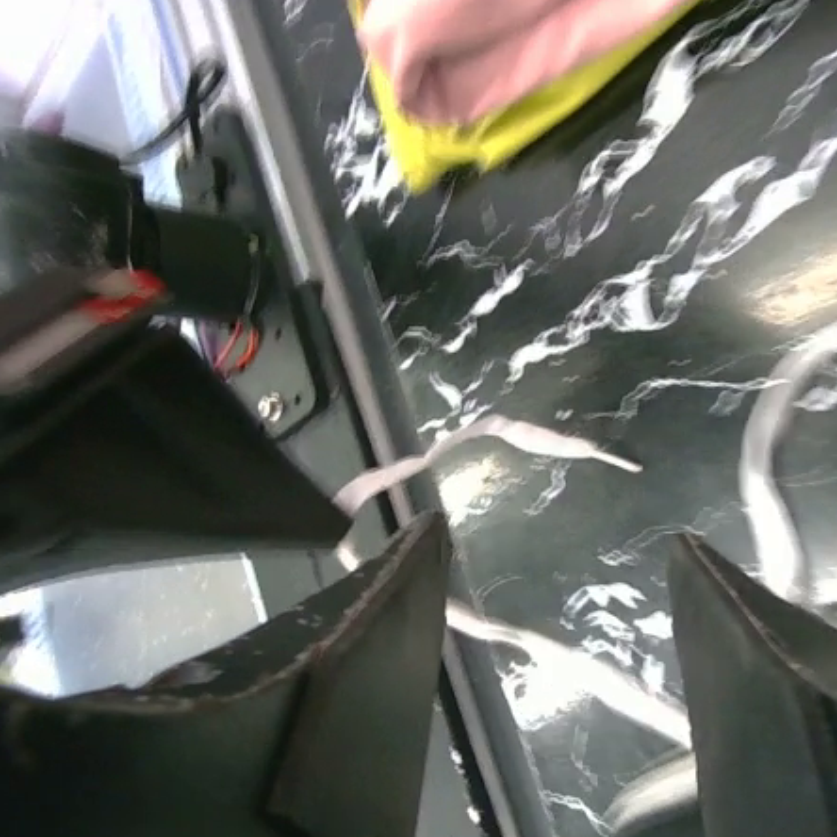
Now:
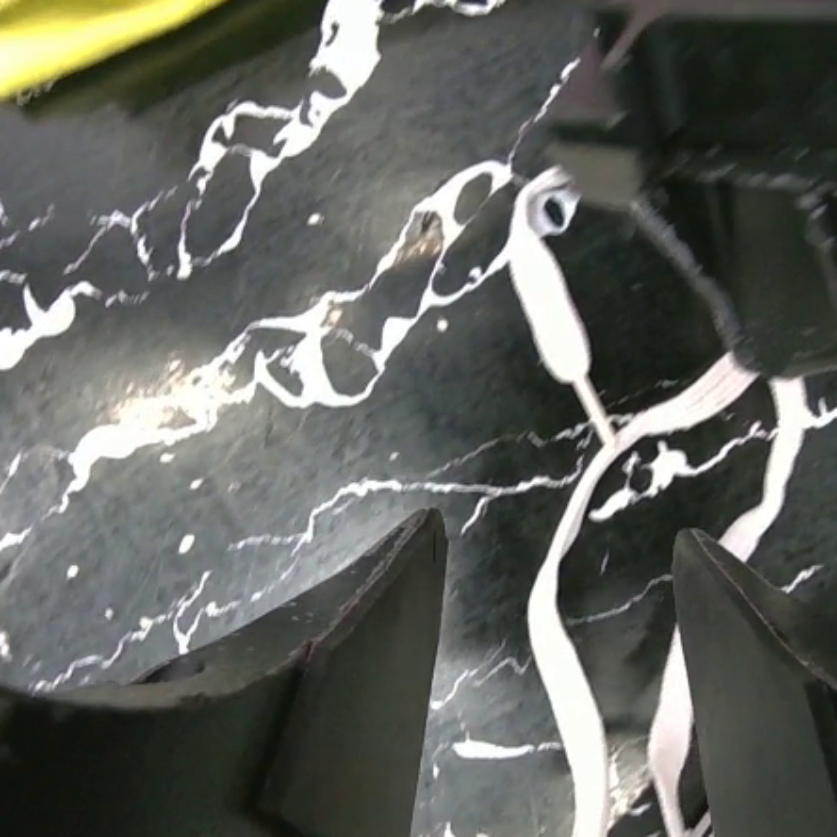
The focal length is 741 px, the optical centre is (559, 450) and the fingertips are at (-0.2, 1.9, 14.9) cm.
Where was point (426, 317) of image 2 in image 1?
[701, 272]
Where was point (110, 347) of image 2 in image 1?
[535, 299]
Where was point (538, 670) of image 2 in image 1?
[750, 514]
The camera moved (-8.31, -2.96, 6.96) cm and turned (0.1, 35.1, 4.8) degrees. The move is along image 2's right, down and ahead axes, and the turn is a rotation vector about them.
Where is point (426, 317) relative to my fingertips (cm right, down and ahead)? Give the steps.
In image 1: (701, 272)
Lens distortion: small
Corrected for the turn = (701, 272) rotated by (-0.1, -35.1, -4.8) degrees = (208, 267)
Shift in x = 208 - 426 = -218 px
Pixels from centre = 208 - 559 = -351 px
Depth = (focal length · move right - pixels from centre · move ahead) / shift = (741 · (-8.31) - (-351) · 6.96) / (-218) = (-6157.71 - (-2442.96)) / (-218) = -3714.75 / (-218) = 17.0 cm
Right of the camera = (x - centre x) · depth / focal length = (426 - 559) · 17.0 / 741 = -3.1 cm
Down from the camera = (y - centre y) · depth / focal length = (317 - 450) · 17.0 / 741 = -3.1 cm
From the fingertips = (right, down, depth) - fingertips = (-3.1, -3.1, 17.0) - (-0.2, 1.9, 14.9) = (-2.9, -5.0, 2.1) cm
Between the fingers? no
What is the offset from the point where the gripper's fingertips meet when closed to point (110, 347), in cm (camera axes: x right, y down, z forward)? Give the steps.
In image 1: (535, 299)
Lens distortion: small
Corrected for the turn = (535, 299) rotated by (-0.1, -35.1, -4.8) degrees = (-16, 288)
Shift in x = -16 - 110 = -126 px
Pixels from centre = -16 - 559 = -575 px
Depth = (focal length · move right - pixels from centre · move ahead) / shift = (741 · (-8.31) - (-575) · 6.96) / (-126) = (-6157.71 - (-4002)) / (-126) = -2155.71 / (-126) = 17.1 cm
Right of the camera = (x - centre x) · depth / focal length = (110 - 559) · 17.1 / 741 = -10.4 cm
Down from the camera = (y - centre y) · depth / focal length = (347 - 450) · 17.1 / 741 = -2.4 cm
From the fingertips = (right, down, depth) - fingertips = (-10.4, -2.4, 17.1) - (-0.2, 1.9, 14.9) = (-10.2, -4.3, 2.2) cm
Between the fingers? no
